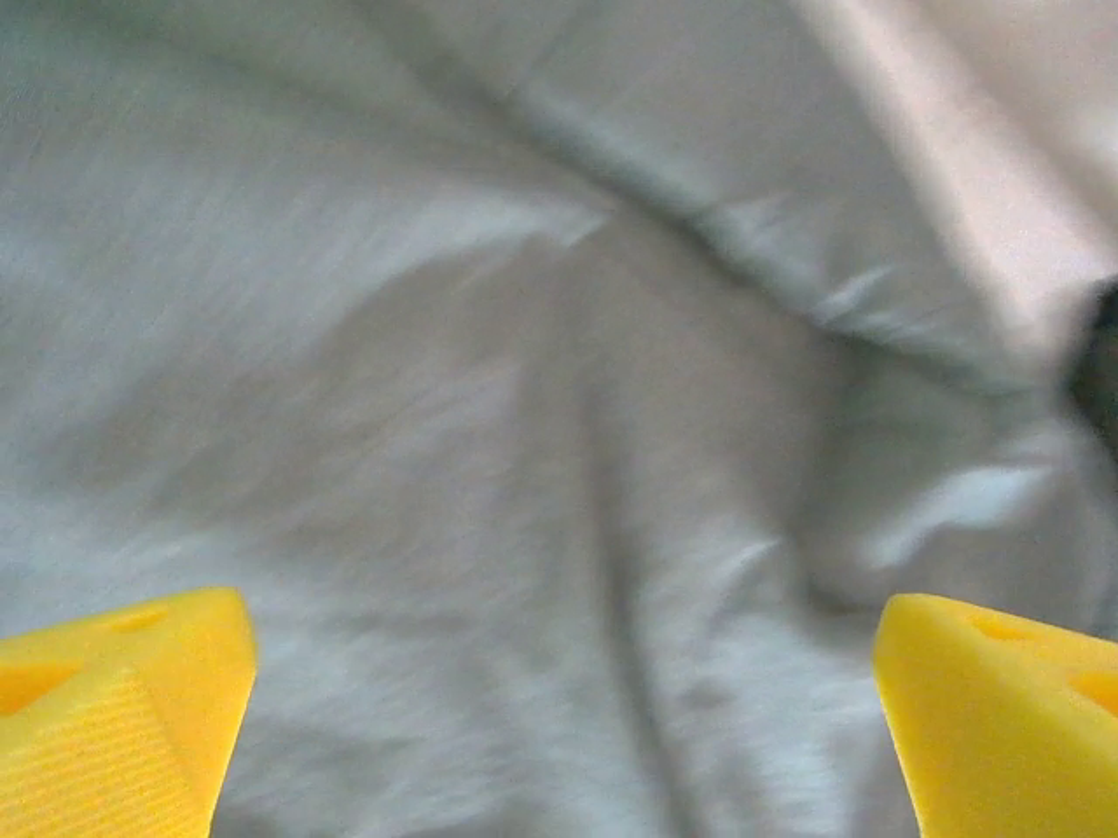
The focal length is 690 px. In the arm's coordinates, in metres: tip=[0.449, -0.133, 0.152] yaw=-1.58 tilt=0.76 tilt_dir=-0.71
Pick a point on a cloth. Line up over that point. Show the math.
Cloth: pixel (537, 341)
Spot straight below the gripper: (337, 524)
Error right in the image ≈ 0.068 m
Error up in the image ≈ 0.063 m
Image right, in the arm's axes = (cos(yaw), sin(yaw)) = (cos(-1.58), sin(-1.58)) = (-0.009, -1.000)
Image up, in the arm's axes = (-sin(yaw), cos(yaw)) = (1.000, -0.009)
Move = error right × image right + error up × image up = 0.068 × (-0.009, -1.000) + 0.063 × (1.000, -0.009) = (0.062, -0.069) m
Goal = tip + move = (0.449, -0.133) + (0.062, -0.069) = (0.511, -0.202) m
Length of the move = √(0.062² + (-0.069)²) = 0.093 m
Already lined up (within 0.02 m)? 0.093 ≥ 0.02, so no
